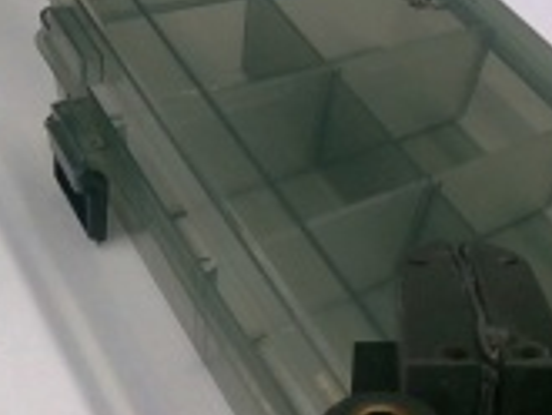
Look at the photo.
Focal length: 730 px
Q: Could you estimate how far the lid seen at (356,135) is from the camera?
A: 21.0cm
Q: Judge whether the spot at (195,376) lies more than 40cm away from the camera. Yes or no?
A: no
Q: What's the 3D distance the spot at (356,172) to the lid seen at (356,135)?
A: 1.2cm
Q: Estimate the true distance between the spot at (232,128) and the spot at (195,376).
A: 6.8cm
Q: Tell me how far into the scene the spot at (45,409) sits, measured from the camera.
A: 17.9cm
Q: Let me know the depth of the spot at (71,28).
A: 20.4cm
